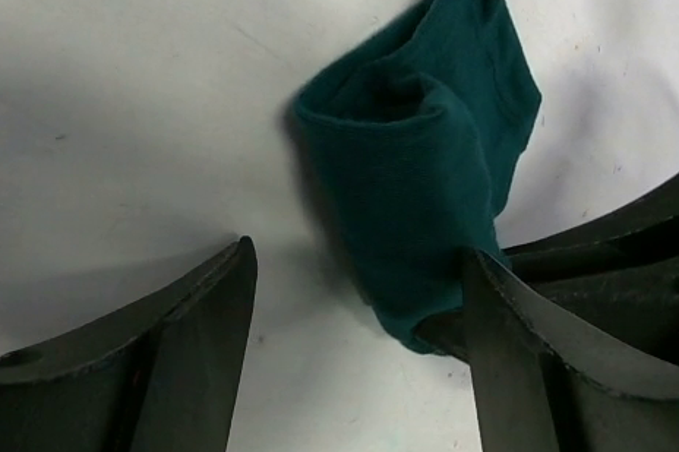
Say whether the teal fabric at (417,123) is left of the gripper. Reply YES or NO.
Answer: NO
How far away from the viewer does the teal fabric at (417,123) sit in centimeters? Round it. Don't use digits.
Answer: fourteen centimetres
